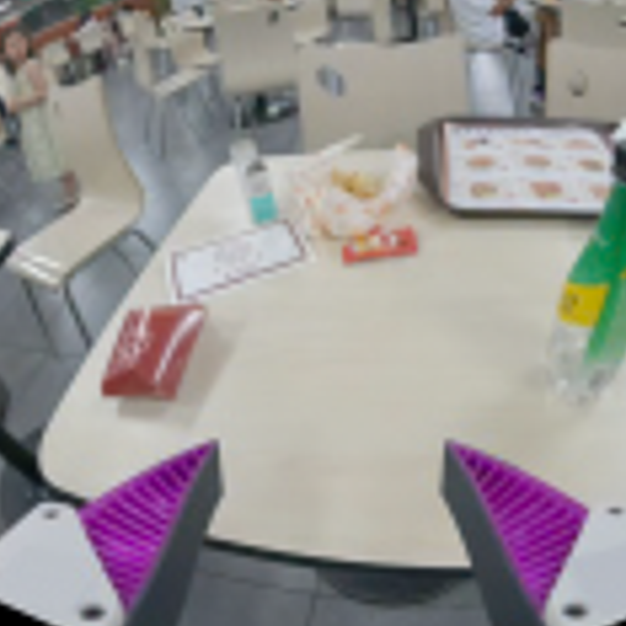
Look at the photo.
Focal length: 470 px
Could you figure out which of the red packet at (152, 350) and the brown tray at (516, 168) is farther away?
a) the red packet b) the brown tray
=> b
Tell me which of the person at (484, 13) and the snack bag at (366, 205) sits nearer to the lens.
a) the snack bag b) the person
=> a
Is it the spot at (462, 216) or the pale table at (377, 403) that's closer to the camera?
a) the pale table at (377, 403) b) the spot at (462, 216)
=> a
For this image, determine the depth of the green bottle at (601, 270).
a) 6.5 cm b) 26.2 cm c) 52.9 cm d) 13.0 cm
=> b
